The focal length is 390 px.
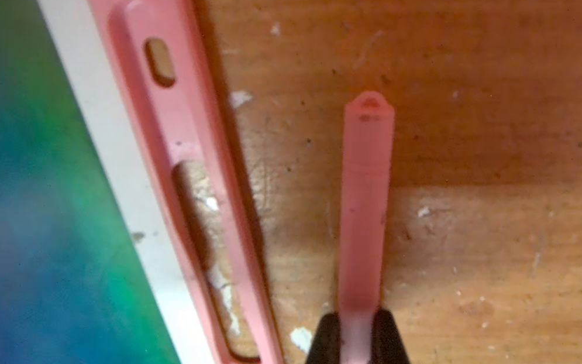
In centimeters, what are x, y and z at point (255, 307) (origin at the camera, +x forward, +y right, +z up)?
(10.5, -0.7, -2.7)

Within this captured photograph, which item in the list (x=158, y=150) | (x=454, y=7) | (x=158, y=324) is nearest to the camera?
(x=454, y=7)

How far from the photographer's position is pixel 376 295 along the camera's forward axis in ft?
0.31

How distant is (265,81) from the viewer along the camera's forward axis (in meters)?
0.08

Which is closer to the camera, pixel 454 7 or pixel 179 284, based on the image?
pixel 454 7

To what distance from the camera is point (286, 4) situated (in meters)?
0.07

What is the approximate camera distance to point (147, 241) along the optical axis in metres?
0.10

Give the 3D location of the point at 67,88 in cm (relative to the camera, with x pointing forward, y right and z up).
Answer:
(8.2, -4.2, 1.7)

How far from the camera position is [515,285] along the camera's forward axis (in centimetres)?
9.5

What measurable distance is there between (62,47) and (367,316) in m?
0.08

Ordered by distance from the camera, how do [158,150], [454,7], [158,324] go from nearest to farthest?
1. [454,7]
2. [158,150]
3. [158,324]

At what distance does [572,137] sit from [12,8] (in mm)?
110

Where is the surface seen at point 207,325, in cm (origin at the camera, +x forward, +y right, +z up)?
(11.1, -1.9, -3.2)

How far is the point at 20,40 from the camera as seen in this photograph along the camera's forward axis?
0.08 meters

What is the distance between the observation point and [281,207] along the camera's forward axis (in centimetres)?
9.3

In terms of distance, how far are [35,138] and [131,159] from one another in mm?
19

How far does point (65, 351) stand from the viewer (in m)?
0.12

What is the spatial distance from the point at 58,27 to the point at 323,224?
0.207ft

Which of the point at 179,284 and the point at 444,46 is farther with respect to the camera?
the point at 179,284

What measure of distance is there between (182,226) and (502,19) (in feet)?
0.26

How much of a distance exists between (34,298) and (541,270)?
0.405 ft

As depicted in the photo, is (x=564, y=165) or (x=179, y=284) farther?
(x=179, y=284)

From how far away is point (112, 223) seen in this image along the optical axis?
9.8 centimetres
